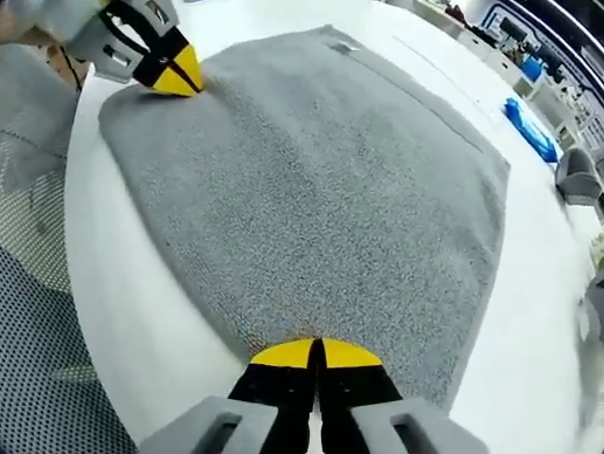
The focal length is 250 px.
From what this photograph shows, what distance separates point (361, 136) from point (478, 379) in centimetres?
21.2

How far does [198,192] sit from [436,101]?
30.1 cm

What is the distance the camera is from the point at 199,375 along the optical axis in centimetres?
10.2

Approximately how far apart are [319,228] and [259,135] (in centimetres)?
8.3

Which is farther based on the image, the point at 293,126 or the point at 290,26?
the point at 290,26

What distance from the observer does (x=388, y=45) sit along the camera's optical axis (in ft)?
1.133

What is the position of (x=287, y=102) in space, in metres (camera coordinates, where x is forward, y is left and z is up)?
(0.190, 0.012, 0.105)

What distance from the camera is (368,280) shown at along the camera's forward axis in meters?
0.137

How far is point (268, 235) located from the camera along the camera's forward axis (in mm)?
138

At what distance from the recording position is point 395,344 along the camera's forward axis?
12.3 centimetres

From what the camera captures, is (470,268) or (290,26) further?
(290,26)

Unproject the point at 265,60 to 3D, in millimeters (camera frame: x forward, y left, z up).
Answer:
(219, 40, 178)

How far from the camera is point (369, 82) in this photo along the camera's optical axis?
0.766 ft

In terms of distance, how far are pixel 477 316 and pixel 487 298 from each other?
0.023 metres

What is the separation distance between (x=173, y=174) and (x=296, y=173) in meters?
0.083

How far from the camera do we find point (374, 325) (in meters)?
0.126

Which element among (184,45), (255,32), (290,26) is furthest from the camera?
(290,26)

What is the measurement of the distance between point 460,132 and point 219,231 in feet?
0.940

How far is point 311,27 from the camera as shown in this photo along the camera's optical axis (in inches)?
12.34

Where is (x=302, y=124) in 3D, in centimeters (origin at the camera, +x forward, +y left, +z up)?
(17.9, 0.0, 7.9)

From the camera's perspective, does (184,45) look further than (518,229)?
No

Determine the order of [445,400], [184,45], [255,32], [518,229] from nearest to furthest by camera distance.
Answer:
[445,400] → [184,45] → [518,229] → [255,32]

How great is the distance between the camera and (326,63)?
0.773ft
